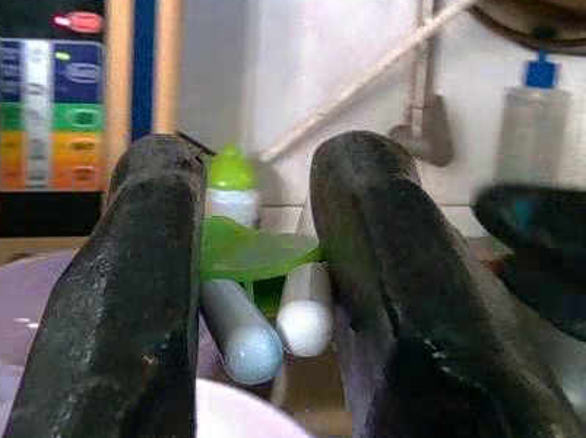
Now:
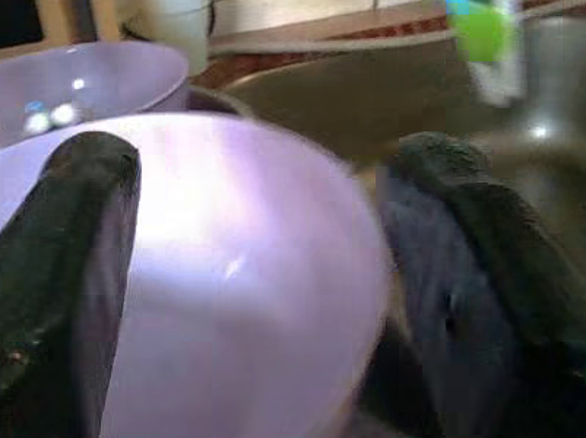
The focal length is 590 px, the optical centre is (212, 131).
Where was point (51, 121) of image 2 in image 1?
hidden
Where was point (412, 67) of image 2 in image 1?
hidden
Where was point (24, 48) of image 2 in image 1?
[81, 240]
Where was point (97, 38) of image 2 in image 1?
hidden
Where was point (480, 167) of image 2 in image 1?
on the gripper
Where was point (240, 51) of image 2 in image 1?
hidden
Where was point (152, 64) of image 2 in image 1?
hidden
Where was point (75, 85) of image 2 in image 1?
hidden
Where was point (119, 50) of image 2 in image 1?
hidden
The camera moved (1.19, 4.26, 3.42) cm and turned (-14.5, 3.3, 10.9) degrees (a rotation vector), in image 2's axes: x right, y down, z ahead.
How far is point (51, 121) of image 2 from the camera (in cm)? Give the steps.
Same point in image 1: hidden, so can't triangulate
Depth by eye ~ 31.9 cm
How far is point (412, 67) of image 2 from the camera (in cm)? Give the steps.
Same point in image 1: hidden, so can't triangulate
Depth by eye ~ 54.1 cm
